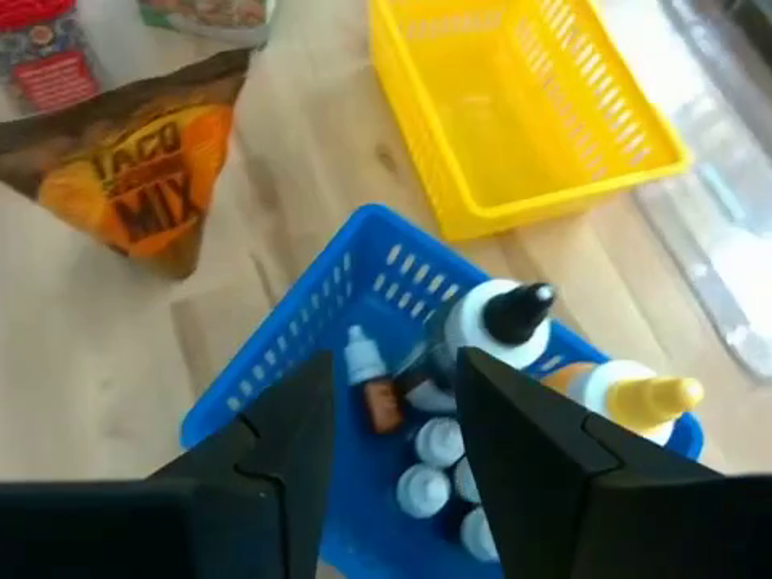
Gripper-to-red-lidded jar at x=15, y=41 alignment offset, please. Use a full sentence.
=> To point right at the red-lidded jar at x=15, y=41, I need to shift 14 centimetres left and 7 centimetres up.
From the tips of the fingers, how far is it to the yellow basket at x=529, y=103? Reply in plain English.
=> Straight-line range from the fingertips to the yellow basket at x=529, y=103: 25 centimetres.
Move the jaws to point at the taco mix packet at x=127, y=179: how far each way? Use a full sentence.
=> Pointing the fingers straight at the taco mix packet at x=127, y=179 calls for a shift of 9 centimetres left and 3 centimetres up.
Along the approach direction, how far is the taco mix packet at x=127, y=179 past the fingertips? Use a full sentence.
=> Counting only the direction the gripper points, the taco mix packet at x=127, y=179 is ahead of the jaw tips by 9 centimetres.
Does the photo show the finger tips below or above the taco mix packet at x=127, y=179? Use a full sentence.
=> In the photo, the finger tips are below the taco mix packet at x=127, y=179.
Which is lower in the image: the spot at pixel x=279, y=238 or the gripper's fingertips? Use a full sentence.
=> In the image, the gripper's fingertips appear lower than the spot at pixel x=279, y=238.
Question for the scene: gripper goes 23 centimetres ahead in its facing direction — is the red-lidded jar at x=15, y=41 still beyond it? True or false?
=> False.
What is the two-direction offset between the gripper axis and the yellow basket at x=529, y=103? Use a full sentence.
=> The alignment correction needed for the yellow basket at x=529, y=103 in the gripper's own frame is 9 centimetres right and 5 centimetres up.
